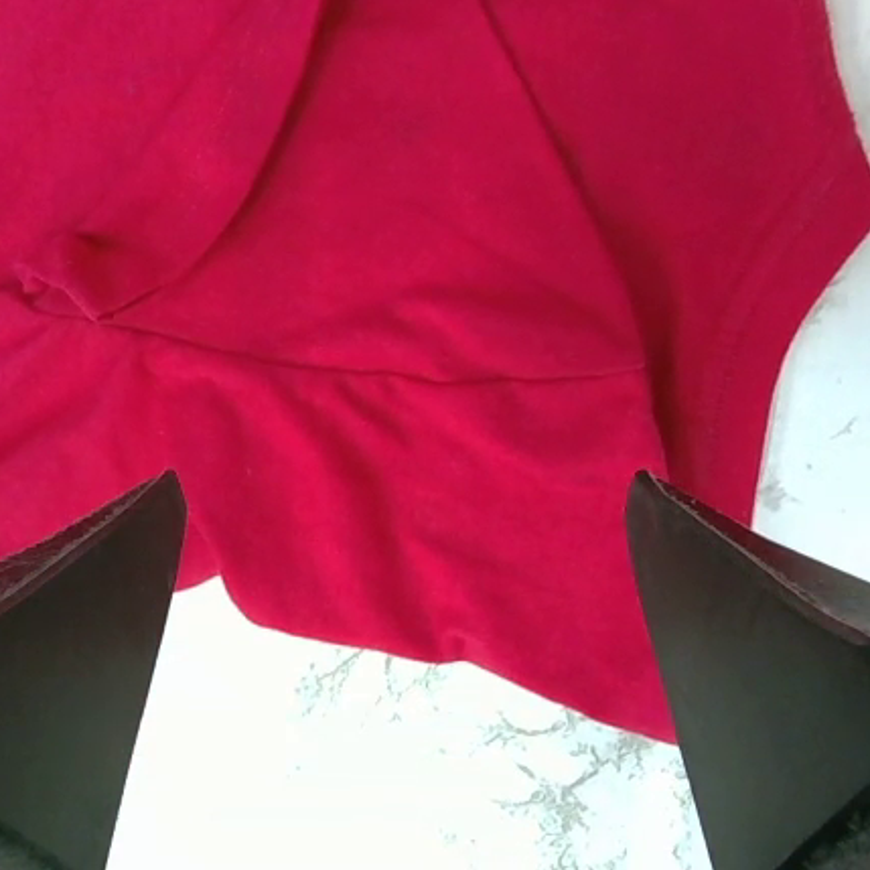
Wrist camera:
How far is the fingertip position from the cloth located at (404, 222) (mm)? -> 112
